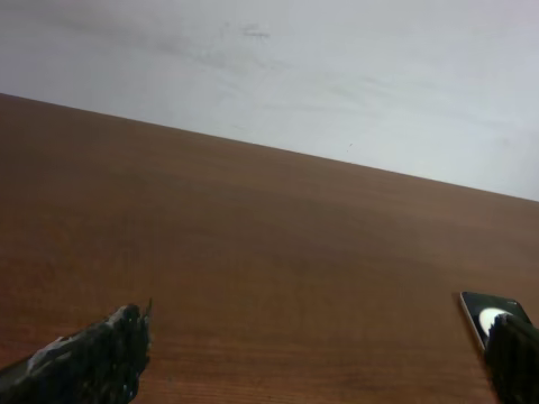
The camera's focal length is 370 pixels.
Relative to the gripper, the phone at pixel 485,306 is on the right.
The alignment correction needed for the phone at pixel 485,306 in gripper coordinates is 17 cm right and 20 cm down.
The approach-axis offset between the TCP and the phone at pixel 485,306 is 23 cm.
